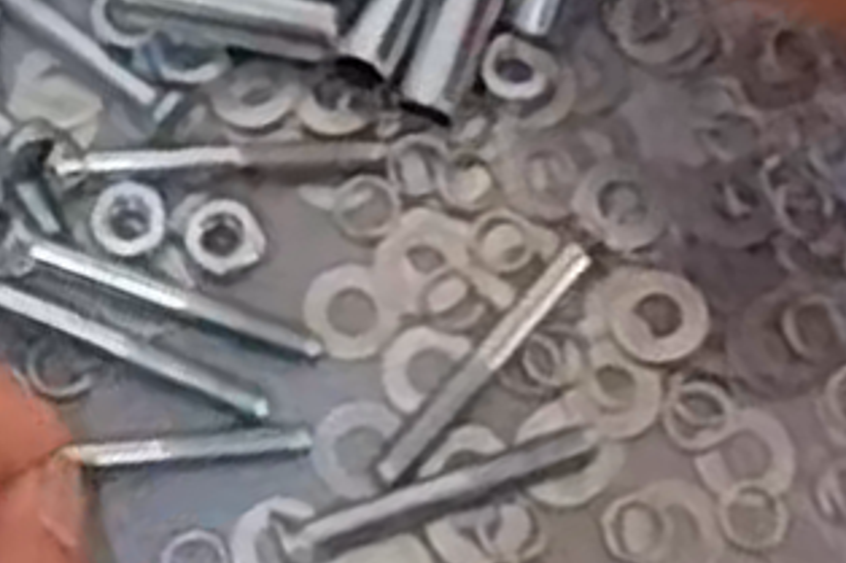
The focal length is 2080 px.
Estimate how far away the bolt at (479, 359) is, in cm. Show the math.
Endpoints: (583, 245), (378, 482)
True size ≈ 5.2 cm
Size in the image = √((583 − 378)² + (482 − 245)²) = 313 px
Distance from the camera = focal length × true size / size in the image = 2080 × 5.2 / 313 = 34.6 cm
